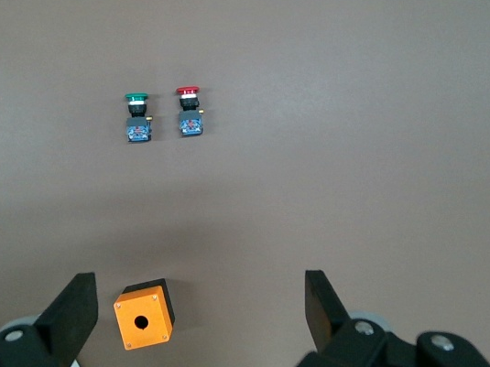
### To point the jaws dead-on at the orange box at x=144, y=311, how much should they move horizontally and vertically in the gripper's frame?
Move the gripper 112 mm to the left and 239 mm down.

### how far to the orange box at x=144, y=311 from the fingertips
449 mm away.

